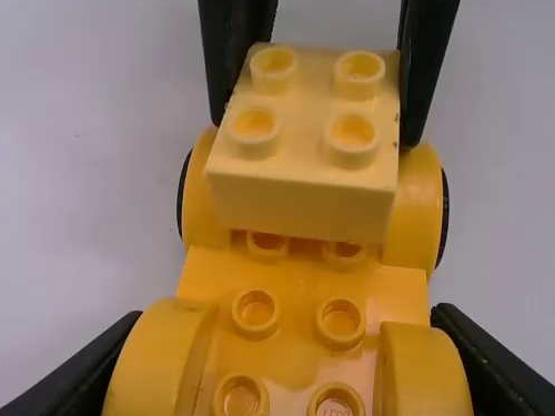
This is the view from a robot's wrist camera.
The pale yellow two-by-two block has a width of 3 centimetres.
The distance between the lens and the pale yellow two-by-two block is 7 centimetres.
